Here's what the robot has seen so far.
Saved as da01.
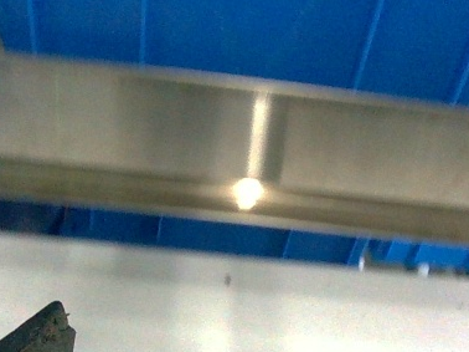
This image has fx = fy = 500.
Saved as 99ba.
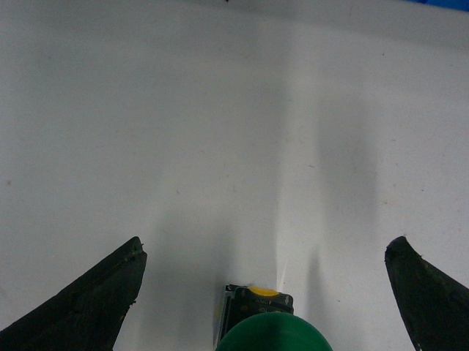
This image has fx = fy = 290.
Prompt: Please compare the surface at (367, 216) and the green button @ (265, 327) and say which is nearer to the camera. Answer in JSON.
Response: {"answer": "green button @ (265, 327)"}

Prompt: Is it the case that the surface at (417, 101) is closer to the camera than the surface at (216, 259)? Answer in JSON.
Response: {"answer": false}

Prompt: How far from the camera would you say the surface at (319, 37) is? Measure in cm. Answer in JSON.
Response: {"answer_cm": 19.9}

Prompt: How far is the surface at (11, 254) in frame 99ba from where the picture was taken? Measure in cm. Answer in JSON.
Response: {"answer_cm": 15.0}

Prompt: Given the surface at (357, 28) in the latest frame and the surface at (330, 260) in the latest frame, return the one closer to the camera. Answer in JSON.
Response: {"answer": "surface at (330, 260) in the latest frame"}

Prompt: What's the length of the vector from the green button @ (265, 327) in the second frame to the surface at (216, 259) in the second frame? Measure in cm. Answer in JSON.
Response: {"answer_cm": 7.6}

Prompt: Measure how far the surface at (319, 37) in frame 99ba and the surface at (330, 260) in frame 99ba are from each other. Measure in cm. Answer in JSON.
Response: {"answer_cm": 14.6}

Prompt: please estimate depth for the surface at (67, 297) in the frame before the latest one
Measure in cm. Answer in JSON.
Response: {"answer_cm": 37.8}

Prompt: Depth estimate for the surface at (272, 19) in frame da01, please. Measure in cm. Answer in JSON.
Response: {"answer_cm": 30.7}

